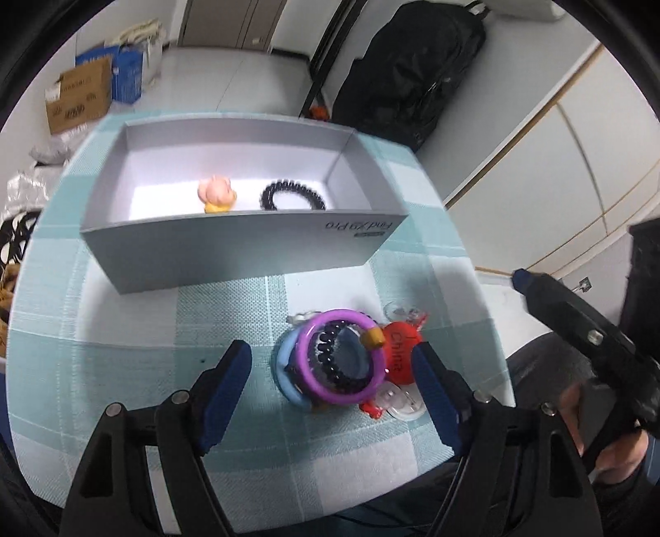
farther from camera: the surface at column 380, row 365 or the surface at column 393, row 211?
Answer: The surface at column 393, row 211 is further away.
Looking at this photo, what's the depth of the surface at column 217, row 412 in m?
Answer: The depth is 0.07 metres.
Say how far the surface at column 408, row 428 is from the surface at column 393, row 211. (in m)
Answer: 0.15 metres
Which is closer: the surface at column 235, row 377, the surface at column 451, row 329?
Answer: The surface at column 235, row 377.
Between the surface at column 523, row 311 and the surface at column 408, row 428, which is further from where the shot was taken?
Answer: The surface at column 523, row 311 is more distant.
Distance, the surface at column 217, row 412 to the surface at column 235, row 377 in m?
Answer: Straight line: 0.02 metres.
